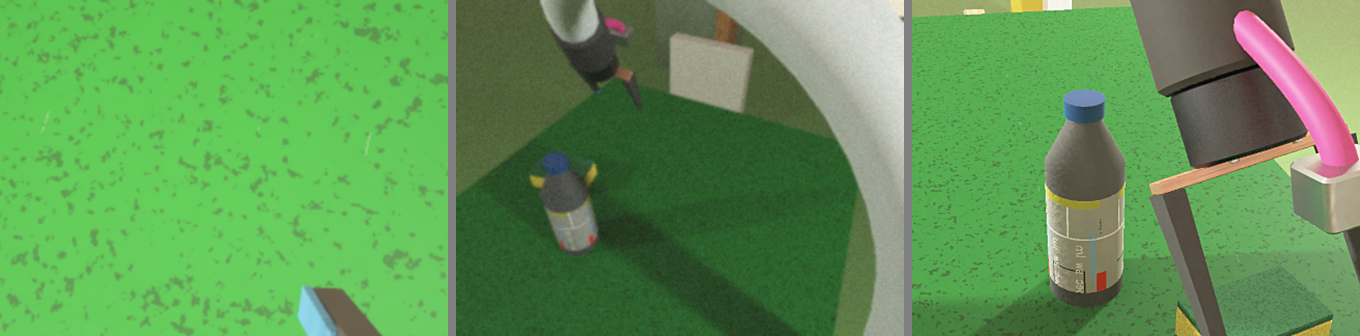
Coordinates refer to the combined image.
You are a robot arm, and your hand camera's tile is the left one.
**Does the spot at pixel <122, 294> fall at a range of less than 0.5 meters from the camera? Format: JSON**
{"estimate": true}

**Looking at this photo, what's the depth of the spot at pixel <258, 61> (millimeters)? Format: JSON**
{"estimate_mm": 239}

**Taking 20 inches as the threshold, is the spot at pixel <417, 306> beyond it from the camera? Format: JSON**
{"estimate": false}

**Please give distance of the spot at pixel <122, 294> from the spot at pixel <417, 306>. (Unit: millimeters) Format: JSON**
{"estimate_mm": 129}

